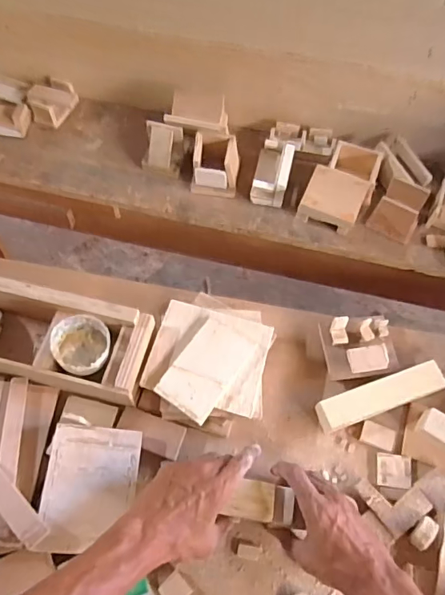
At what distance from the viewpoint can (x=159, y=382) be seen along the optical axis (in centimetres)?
56.2

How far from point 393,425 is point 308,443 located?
0.379ft

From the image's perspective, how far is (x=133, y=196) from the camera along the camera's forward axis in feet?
2.417

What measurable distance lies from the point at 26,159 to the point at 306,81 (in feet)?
1.486

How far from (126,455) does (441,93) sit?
64.5cm

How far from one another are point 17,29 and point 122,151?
0.245 metres

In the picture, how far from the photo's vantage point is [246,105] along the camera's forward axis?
766 mm

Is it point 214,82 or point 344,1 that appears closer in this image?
point 344,1

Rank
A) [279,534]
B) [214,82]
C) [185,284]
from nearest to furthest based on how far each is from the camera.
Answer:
[279,534] → [214,82] → [185,284]

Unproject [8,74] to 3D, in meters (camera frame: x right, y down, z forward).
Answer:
(-0.365, -0.379, 0.809)

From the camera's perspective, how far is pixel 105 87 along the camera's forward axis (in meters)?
0.794

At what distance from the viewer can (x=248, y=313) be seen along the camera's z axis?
2.043ft

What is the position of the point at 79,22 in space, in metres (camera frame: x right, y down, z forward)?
(-0.216, -0.416, 0.718)

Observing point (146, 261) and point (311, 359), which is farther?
point (146, 261)

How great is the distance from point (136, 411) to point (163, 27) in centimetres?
54.1

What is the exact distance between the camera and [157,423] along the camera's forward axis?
0.584 metres

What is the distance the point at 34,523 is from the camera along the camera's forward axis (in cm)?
49.2

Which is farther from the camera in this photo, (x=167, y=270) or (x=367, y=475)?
(x=167, y=270)

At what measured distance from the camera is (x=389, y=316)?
4.961ft

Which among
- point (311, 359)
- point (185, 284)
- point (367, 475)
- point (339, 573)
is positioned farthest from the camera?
point (185, 284)

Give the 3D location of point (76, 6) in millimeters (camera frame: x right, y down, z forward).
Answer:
(-215, -429, 699)

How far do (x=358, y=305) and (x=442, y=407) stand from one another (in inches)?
37.07

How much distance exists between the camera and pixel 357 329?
631 mm
